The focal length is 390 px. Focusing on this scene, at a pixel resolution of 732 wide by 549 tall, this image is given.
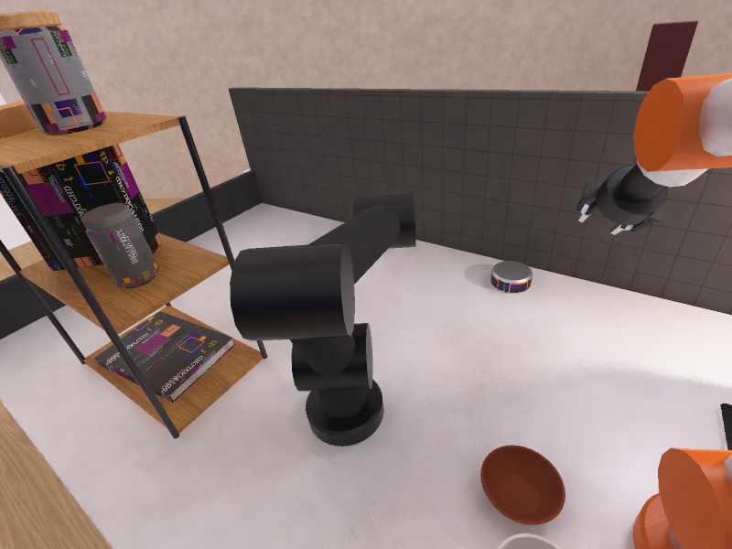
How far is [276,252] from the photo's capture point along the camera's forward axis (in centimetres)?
37.2

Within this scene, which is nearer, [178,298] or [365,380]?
[365,380]

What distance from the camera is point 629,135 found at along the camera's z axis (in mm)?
683

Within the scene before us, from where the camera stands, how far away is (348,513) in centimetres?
51.0

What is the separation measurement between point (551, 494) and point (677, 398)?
0.280 meters

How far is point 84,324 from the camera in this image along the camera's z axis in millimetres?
913

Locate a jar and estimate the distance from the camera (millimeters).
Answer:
(48,72), 456 millimeters

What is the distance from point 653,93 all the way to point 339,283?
409 millimetres

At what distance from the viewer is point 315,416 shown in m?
0.597

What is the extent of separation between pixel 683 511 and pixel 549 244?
586mm

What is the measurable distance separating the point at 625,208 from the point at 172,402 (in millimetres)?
776

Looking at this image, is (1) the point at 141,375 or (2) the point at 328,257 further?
(1) the point at 141,375

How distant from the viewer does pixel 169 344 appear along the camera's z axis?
0.780 m

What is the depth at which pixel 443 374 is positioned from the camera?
2.241ft

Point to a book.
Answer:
[168,353]

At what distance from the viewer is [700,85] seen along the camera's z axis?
15.26 inches

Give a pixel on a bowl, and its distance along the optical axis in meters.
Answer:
(522, 485), 0.513 meters

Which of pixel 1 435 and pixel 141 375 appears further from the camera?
pixel 1 435

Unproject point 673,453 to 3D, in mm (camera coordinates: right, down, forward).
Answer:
(304, 177, 387)

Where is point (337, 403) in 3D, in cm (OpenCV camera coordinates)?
(-4.2, 18.8, 57.0)
